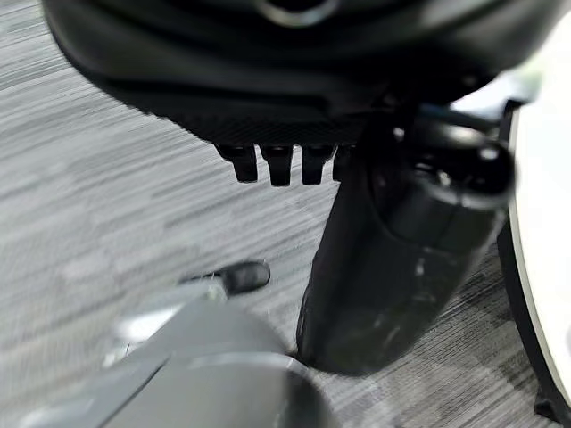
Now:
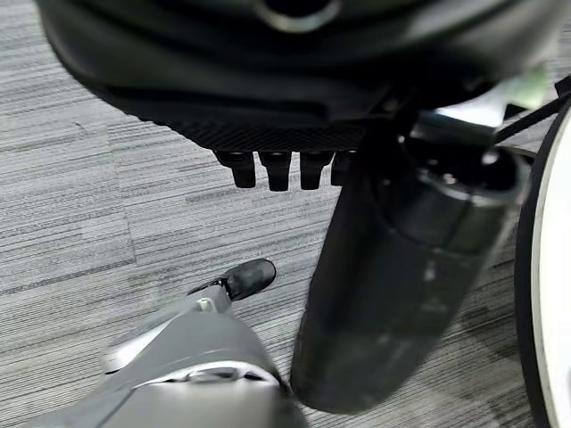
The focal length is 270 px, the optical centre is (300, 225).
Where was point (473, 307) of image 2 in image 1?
[469, 277]
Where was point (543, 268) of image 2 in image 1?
[525, 241]
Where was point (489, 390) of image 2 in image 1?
[498, 354]
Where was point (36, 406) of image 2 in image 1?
out of view
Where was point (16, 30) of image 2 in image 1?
out of view
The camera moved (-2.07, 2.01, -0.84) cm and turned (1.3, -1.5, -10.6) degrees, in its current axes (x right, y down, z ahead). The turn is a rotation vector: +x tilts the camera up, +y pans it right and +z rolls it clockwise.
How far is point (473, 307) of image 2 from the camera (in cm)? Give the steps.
Match in image 1: (469, 277)
Lens distortion: small
With the camera's turn undone = (469, 277) rotated by (-1.3, 1.5, 10.6) degrees = (467, 316)
Shift in y = 316 - 307 = 9 px, too small to triangulate
Depth by eye ≈ 68.8 cm
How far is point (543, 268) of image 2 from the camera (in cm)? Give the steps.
Match in image 1: (525, 241)
Lens distortion: small
With the camera's turn undone = (525, 241) rotated by (-1.3, 1.5, 10.6) degrees = (530, 290)
Shift in y = 290 - 268 = 22 px
Pixels from centre = 290 - 225 = 65 px
Depth = (focal length · move down - pixels from centre · move ahead) / shift = (270 · 2.01 - 65 · (-0.84)) / 22 = (542.7 - (-54.6)) / 22 = 597.3 / 22 = 27.1 cm
